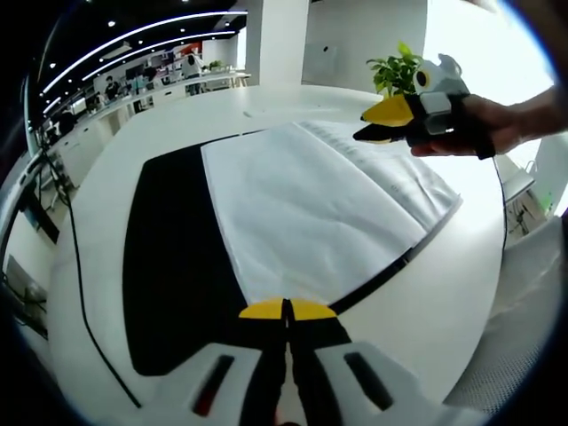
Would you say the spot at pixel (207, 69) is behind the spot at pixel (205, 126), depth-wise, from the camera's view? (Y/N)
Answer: Y
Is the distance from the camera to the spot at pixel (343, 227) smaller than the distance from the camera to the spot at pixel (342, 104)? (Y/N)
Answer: Y
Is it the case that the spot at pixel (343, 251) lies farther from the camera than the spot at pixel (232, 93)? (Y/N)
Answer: N
